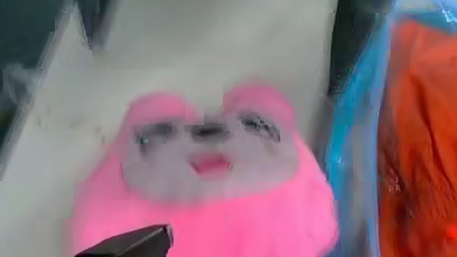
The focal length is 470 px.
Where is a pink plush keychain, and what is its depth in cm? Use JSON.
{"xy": [239, 188], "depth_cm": 15.0}
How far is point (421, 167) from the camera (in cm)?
21.1
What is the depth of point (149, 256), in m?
0.091
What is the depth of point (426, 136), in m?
0.218
